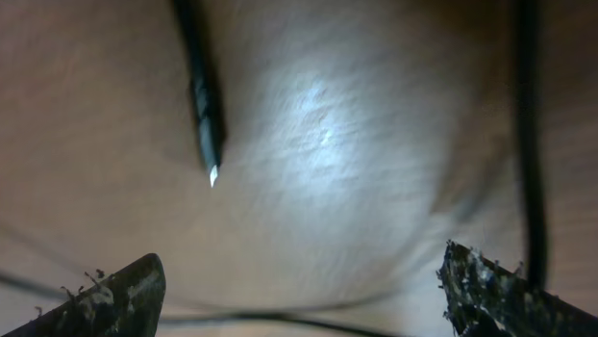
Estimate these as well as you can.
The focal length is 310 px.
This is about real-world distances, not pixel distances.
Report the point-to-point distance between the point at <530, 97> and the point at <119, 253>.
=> It's about 178 mm.
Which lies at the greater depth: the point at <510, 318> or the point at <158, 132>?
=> The more distant is the point at <158, 132>.
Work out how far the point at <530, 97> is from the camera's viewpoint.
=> 73 mm, roughly.
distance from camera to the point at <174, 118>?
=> I'd estimate 95 mm.
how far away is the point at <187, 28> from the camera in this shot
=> 76 mm.
